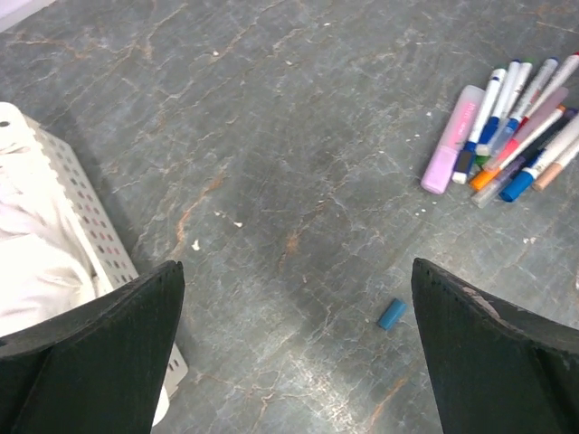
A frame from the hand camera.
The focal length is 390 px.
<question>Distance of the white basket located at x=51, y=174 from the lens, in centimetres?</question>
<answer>Roughly 33.3 centimeters</answer>
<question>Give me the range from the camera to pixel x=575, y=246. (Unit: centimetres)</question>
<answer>Roughly 37.2 centimeters</answer>
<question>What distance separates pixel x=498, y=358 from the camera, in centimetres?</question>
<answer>Roughly 8.1 centimeters</answer>
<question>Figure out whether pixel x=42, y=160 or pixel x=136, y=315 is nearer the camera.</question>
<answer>Pixel x=136, y=315</answer>
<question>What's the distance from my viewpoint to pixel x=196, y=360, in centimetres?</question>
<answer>Roughly 38.0 centimeters</answer>
